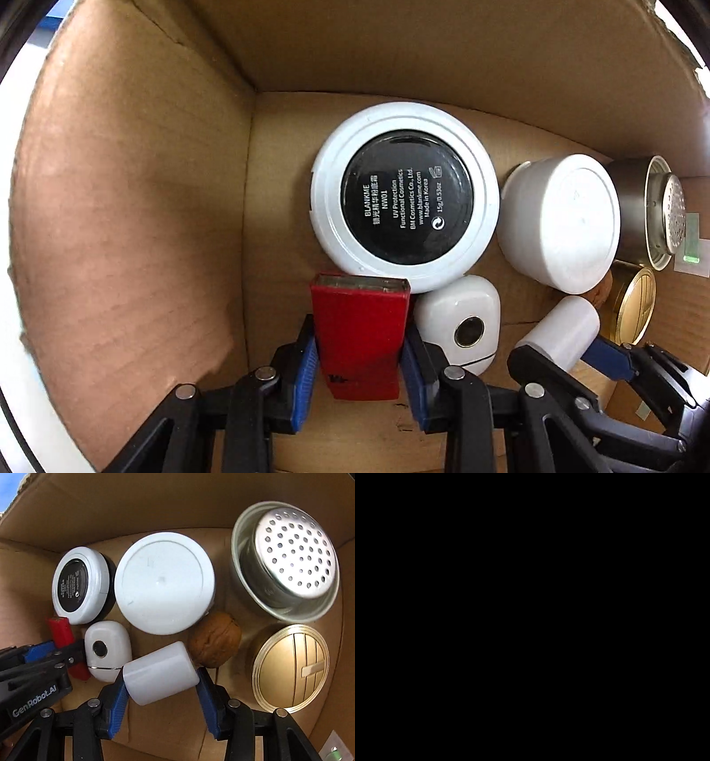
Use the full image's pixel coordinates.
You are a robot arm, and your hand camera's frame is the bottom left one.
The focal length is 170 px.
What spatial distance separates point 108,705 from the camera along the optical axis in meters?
0.067

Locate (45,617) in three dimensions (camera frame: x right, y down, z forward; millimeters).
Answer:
(-156, -2, 153)

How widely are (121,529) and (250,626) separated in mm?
118

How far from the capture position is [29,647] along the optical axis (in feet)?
0.348

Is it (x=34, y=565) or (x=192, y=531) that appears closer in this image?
(x=192, y=531)

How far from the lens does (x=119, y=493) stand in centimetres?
7.0

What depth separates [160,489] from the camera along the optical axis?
6.9 centimetres

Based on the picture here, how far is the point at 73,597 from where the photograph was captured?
0.379 feet

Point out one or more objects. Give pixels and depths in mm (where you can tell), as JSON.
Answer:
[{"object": "walnut", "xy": [215, 639], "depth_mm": 93}, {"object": "white round lid", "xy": [165, 582], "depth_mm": 83}, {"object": "perforated metal strainer cup", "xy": [289, 561]}, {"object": "gold lid", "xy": [292, 666]}, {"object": "box floor", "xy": [165, 728], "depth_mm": 124}, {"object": "white cylinder", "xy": [160, 677], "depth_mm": 88}]

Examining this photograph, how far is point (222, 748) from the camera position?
0.112 m

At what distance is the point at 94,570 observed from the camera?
0.110m

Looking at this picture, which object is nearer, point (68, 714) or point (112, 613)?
point (68, 714)

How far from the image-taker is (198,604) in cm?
8.0

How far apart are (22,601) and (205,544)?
0.189 m

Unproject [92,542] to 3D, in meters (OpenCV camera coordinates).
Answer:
(-0.079, -0.072, 0.133)

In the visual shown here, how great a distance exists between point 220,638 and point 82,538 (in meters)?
0.139

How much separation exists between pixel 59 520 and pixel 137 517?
6.0 centimetres

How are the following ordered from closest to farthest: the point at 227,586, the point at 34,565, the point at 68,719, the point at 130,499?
1. the point at 68,719
2. the point at 130,499
3. the point at 227,586
4. the point at 34,565
